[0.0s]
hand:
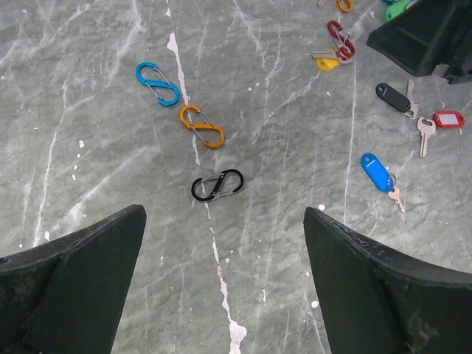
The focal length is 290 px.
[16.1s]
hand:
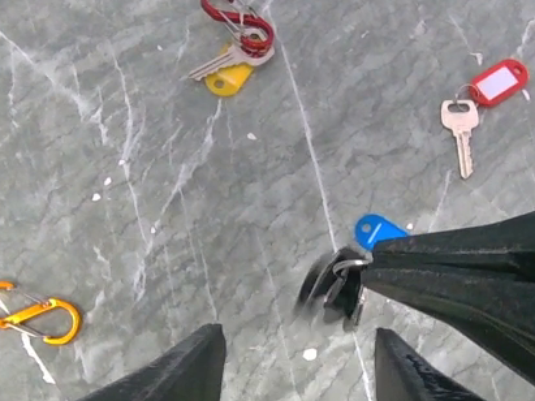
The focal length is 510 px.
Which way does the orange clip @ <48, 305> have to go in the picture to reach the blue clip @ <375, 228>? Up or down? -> Up
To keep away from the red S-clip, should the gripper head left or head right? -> Right
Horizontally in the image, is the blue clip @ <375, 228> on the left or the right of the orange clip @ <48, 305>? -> Right
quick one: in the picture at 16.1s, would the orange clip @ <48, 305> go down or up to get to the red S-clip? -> Up
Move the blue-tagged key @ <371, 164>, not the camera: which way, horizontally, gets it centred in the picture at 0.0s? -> Left
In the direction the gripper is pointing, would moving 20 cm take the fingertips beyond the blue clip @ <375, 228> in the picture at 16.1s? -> Yes
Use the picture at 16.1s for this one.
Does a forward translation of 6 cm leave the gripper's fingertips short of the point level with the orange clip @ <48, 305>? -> Yes
